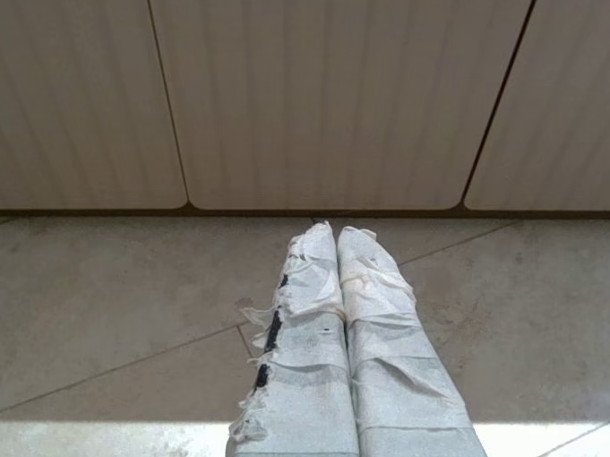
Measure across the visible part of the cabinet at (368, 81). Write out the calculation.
Real span ≈ 42.5 cm
Edge pixels: (166, 81), (501, 81)
Span in pixels = 501 − 166 = 335 px
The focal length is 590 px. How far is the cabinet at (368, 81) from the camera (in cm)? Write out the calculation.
Distance = focal length × real span / span in pixels = 590 × 42.5 / 335 = 74.9 cm
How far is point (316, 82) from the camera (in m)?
0.74
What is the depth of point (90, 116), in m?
0.78
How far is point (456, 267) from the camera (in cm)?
94.3
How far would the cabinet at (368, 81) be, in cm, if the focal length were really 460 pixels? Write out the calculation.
Distance = focal length × real span / span in pixels = 460 × 42.5 / 335 = 58.4 cm
